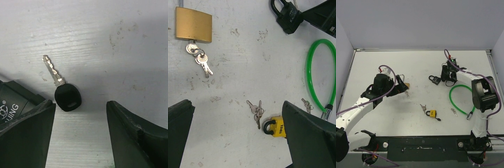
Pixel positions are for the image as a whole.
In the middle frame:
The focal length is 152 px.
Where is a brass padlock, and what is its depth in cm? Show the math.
Position in the image: (194, 25)
Endpoints: (175, 22), (211, 27)
Size in the image = √((211 − 175)² + (27 − 22)²) = 36 px
Real size ≈ 5.6 cm
Depth = focal length × real size ÷ size in the image = 152 × 5.6 ÷ 36 = 23.6 cm
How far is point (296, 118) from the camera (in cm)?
10.7
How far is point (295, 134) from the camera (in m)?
0.109
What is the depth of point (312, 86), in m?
0.426
